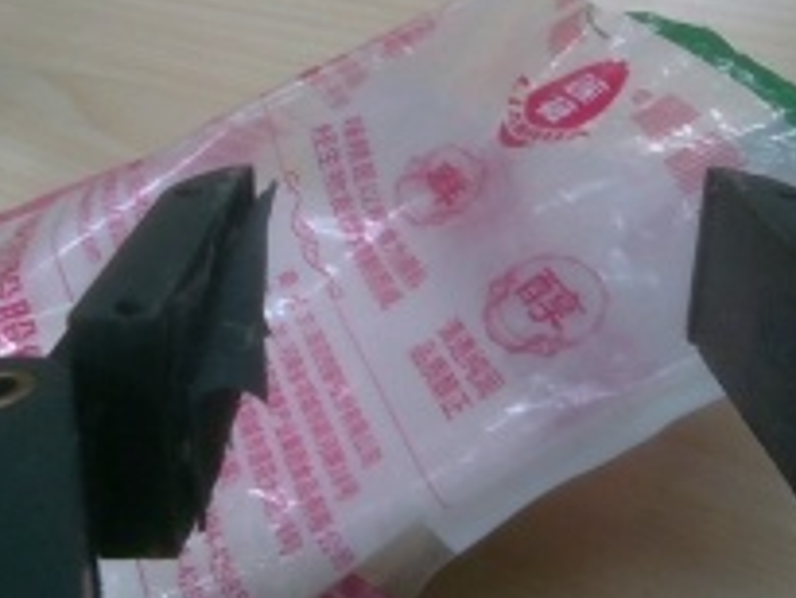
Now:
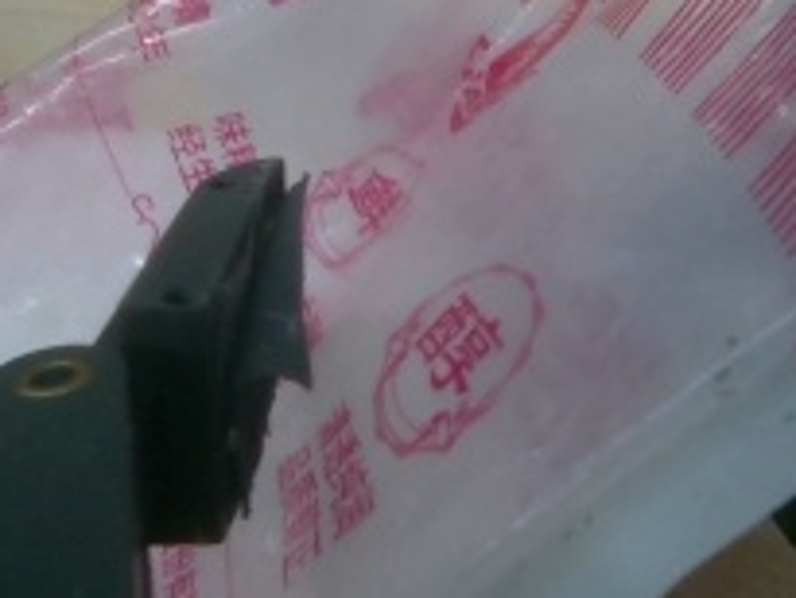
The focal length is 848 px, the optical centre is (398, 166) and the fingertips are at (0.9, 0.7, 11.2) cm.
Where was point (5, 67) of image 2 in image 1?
[107, 120]
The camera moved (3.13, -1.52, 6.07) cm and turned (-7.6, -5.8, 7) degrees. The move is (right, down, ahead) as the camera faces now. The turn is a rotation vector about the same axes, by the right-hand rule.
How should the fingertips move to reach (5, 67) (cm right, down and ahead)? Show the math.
Same point in image 1: (107, 120)
Lens distortion: small
With the camera's turn undone = (107, 120) rotated by (7.6, 5.8, -7) degrees = (187, 39)
Parallax in x = 187 - 5 = 182 px
Pixels from centre = 187 - 398 = -211 px
Depth = (focal length × move right - pixels from centre × move ahead) / parallax = (848 × 3.13 - (-211) × 6.07) / 182 = (2654.24 - (-1280.77)) / 182 = 3935.01 / 182 = 21.6 cm
Right of the camera = (x - centre x) × depth / focal length = (5 - 398) × 21.6 / 848 = -10.0 cm
Down from the camera = (y - centre y) × depth / focal length = (67 - 166) × 21.6 / 848 = -2.5 cm
Offset = (right, down, depth) - fingertips = (-10.0, -2.5, 21.6) - (0.9, 0.7, 11.2) = (-10.9, -3.2, 10.4) cm
Would the fingertips close on that exact spot? no
